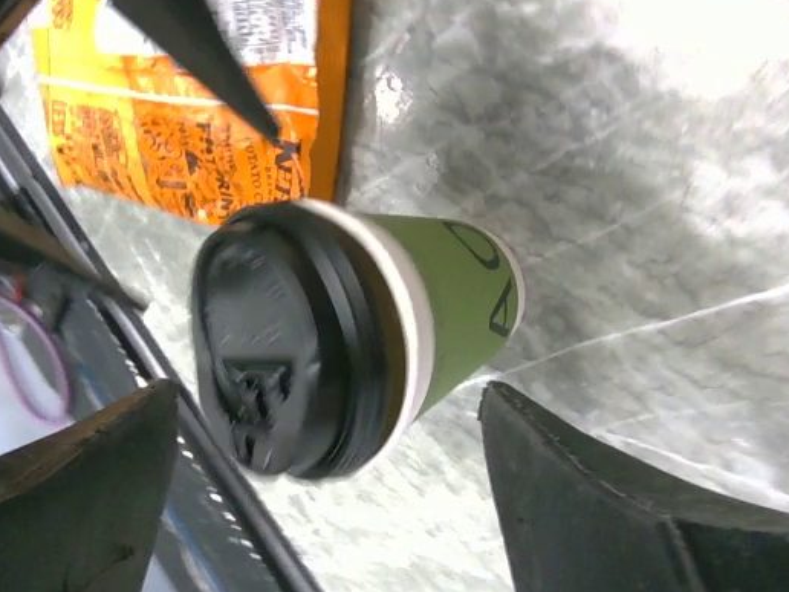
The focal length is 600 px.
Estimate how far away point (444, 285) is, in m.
0.19
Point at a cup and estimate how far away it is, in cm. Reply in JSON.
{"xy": [341, 322], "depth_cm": 15.8}
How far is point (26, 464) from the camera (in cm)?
9.2
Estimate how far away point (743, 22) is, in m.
0.19
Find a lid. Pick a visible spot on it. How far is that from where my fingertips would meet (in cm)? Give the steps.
Where the fingertips would meet: pixel (329, 394), depth: about 14.9 cm
Lid: pixel (286, 326), depth: about 16.8 cm
Forward = object depth - fingertip depth = 16.8 - 14.9 = 1.9 cm
Right of the fingertips: about -1.3 cm
Down from the fingertips: about -1.6 cm
Straight-line distance = sqrt(forward^2 + right^2 + down^2) = sqrt(1.9^2 + (-1.3)^2 + (-1.6)^2) = 2.8 cm
